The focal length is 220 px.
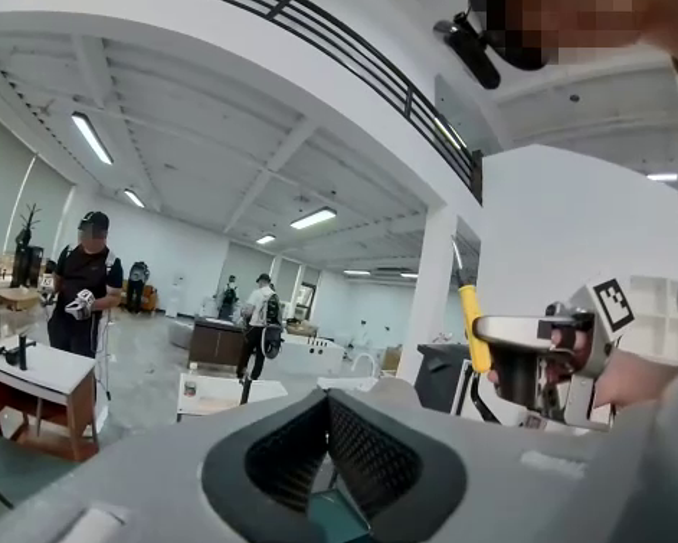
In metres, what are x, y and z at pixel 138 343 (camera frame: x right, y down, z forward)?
(-3.315, 1.163, 2.693)

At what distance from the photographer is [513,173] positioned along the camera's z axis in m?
2.46

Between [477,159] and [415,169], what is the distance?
221.1cm

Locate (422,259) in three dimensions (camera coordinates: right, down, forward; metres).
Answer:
(0.843, -0.121, 2.134)

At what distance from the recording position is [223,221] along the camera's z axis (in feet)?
15.44

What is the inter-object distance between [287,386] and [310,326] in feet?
5.29

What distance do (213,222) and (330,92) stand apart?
14.778 ft

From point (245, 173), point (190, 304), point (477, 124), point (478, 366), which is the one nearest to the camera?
point (478, 366)

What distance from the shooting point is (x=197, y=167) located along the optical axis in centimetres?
263.7

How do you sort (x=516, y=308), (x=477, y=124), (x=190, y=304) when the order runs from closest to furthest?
1. (x=516, y=308)
2. (x=477, y=124)
3. (x=190, y=304)

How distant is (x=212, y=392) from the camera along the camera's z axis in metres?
1.06

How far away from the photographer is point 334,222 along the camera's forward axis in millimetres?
3943

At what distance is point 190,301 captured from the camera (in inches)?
179.51

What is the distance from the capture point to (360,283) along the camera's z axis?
520.3 centimetres

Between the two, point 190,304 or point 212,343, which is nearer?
point 212,343

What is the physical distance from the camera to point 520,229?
2278 millimetres

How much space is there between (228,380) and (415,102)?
3.20 meters

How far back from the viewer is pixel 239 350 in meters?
3.04

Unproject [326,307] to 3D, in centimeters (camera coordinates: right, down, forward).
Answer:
(-28.8, 80.1, 477.9)

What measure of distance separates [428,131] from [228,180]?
2.81 m

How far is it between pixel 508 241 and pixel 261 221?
4.41 metres

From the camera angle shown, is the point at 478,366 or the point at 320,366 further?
the point at 320,366

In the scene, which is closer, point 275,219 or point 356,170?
point 356,170
